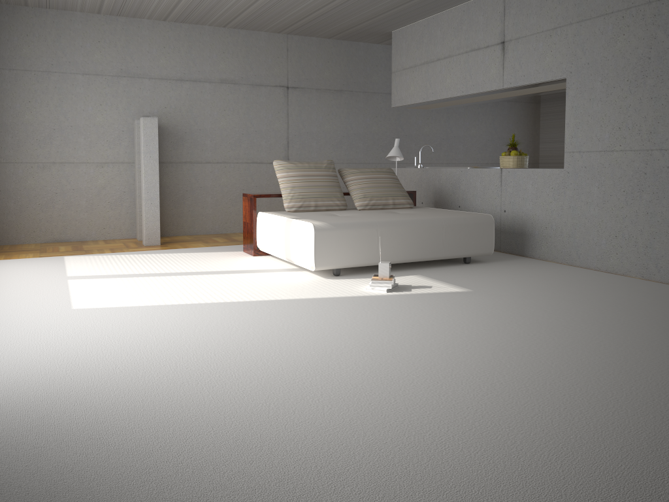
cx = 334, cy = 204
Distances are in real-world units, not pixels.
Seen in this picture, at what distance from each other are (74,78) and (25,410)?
254 inches

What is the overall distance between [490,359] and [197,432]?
1.62 metres

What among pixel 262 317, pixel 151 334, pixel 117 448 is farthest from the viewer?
pixel 262 317

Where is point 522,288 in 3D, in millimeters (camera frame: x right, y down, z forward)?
(1605, 713, 4919)

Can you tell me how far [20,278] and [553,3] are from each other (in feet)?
19.8

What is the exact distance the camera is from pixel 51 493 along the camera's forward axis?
1841 millimetres

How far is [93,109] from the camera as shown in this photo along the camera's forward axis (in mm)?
8041

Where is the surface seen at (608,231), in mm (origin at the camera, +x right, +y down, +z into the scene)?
(2677, 263, 5641)

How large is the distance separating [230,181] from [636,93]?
574cm

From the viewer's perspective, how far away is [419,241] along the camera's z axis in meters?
5.77

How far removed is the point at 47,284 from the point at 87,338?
6.39 feet

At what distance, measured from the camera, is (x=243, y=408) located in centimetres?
248

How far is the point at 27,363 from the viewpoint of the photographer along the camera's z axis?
305 centimetres

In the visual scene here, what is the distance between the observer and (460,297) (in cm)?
460

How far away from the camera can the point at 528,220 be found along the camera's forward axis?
658cm

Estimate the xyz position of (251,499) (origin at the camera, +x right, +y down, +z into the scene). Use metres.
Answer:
(-0.26, 0.92, 1.81)

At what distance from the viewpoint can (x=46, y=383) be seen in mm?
2777

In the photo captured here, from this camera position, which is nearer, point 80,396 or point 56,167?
point 80,396

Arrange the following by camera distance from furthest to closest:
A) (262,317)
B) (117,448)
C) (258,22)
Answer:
(258,22)
(262,317)
(117,448)

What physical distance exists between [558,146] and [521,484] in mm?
10373

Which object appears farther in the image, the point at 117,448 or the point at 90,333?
the point at 90,333

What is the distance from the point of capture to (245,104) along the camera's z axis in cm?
900

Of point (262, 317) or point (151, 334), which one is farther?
point (262, 317)
